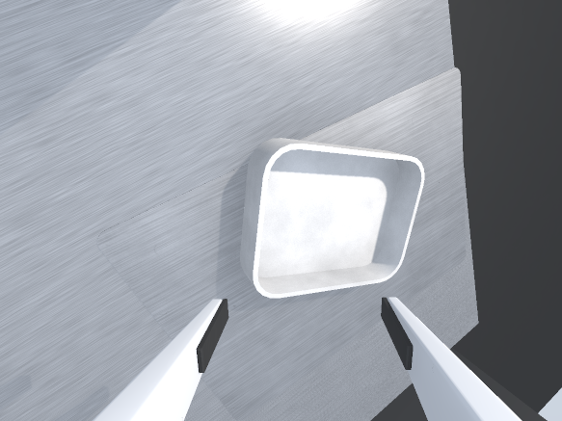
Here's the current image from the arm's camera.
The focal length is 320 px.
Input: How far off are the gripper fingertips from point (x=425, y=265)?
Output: 297 mm
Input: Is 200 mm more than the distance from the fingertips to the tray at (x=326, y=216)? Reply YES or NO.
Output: YES
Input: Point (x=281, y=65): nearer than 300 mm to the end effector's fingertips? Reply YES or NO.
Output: YES
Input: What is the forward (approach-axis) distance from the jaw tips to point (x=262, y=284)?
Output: 124 mm
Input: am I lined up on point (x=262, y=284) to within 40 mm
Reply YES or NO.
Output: NO
